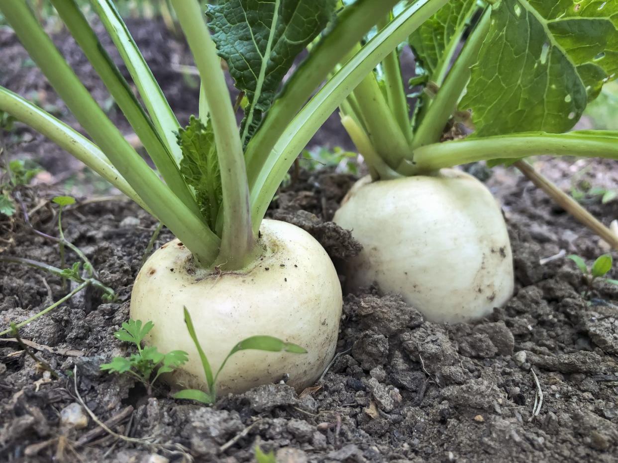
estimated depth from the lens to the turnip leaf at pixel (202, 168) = 300 millimeters
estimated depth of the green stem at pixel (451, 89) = 387 millimeters
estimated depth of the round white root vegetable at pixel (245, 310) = 291 millimeters
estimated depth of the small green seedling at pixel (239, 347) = 268 millimeters
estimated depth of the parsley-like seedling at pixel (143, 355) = 277 millimeters
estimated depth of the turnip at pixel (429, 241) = 359 millimeters
